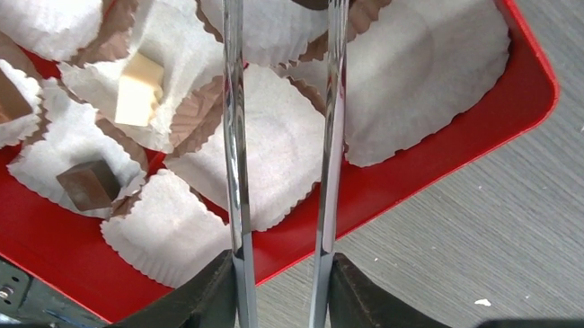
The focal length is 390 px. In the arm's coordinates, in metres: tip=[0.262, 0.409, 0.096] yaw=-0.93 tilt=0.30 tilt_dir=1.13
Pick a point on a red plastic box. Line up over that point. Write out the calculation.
Red plastic box: pixel (48, 240)
Going straight down, the gripper lands at: (302, 165)
Error right in the picture ≈ -0.146 m
Error up in the picture ≈ -0.044 m
Picture right, in the arm's axes = (cos(yaw), sin(yaw)) = (cos(-0.93), sin(-0.93)) = (0.598, -0.802)
Picture up, in the arm's axes = (-sin(yaw), cos(yaw)) = (0.802, 0.598)
Move = error right × picture right + error up × picture up = -0.146 × (0.598, -0.802) + (-0.044) × (0.802, 0.598) = (-0.123, 0.091) m
Goal = tip + move = (0.262, 0.409) + (-0.123, 0.091) = (0.139, 0.500) m
Length of the move = √((-0.123)² + 0.091²) = 0.153 m
Lined up to begin with (within 0.02 m)? 0.153 ≥ 0.02, so no
